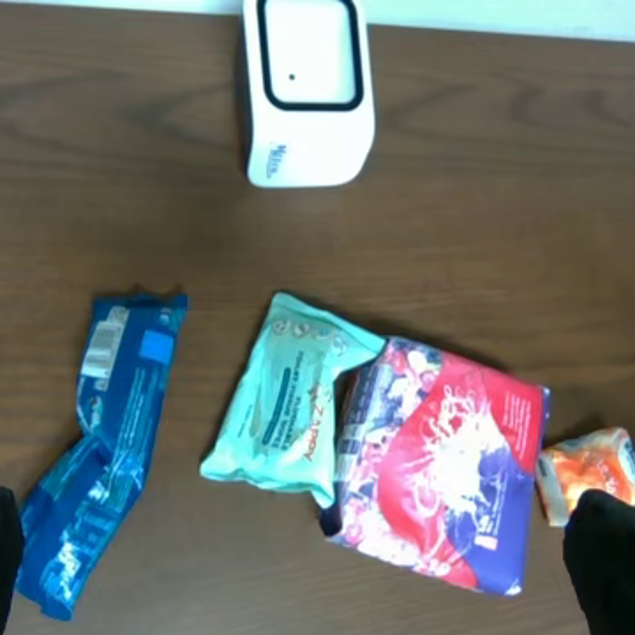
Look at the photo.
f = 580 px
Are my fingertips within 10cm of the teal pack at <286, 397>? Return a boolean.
False

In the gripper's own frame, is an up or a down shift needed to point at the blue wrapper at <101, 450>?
The gripper should go down.

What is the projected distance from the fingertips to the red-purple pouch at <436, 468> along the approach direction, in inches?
7.3in more.

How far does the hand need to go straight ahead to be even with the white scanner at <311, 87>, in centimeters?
34.2cm.

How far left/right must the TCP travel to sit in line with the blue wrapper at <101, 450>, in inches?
Should be 4.0in to the left.

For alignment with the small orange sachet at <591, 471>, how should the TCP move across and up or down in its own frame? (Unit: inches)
Go 8.0in to the right and 7.4in down.

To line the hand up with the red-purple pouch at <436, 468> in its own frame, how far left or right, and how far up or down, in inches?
It's 3.3in to the right and 5.9in down.

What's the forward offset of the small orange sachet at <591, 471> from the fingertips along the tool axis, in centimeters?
Roughly 22.7cm.

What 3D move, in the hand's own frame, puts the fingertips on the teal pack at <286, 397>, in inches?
Move the gripper 0.1in to the left, 4.9in down and 8.6in forward.

